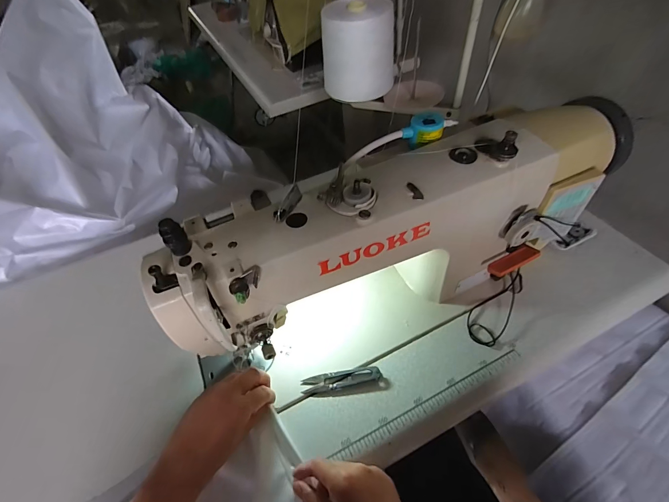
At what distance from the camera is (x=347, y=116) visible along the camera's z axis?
128.3 centimetres

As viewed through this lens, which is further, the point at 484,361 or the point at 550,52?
the point at 550,52

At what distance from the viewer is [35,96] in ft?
2.39

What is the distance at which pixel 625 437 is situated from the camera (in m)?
0.55

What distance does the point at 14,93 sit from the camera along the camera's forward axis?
2.264 feet

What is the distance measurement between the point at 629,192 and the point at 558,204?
1.918 ft

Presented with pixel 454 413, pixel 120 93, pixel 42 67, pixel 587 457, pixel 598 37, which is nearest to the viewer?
pixel 454 413

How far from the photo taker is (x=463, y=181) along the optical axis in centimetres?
34.4

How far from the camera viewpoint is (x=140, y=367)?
50.3 cm

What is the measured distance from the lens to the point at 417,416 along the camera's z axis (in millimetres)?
407

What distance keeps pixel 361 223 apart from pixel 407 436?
26.9 centimetres

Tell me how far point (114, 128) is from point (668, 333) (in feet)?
4.41

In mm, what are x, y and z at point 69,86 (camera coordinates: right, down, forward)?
(-640, -397, 800)

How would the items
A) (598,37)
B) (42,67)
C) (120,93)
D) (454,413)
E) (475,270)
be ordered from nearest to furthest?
1. (454,413)
2. (475,270)
3. (598,37)
4. (42,67)
5. (120,93)

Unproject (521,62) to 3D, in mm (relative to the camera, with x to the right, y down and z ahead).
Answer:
(493, -497, 874)

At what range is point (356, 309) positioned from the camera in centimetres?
50.1

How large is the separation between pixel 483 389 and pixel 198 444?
0.34m

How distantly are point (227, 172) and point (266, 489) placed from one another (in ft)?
3.30

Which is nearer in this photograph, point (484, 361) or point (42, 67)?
point (484, 361)

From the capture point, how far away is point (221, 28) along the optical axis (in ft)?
4.88

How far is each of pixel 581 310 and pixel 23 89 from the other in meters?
1.12

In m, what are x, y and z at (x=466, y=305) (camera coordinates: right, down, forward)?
(0.198, 0.081, 0.498)

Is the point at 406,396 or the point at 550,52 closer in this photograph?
the point at 406,396
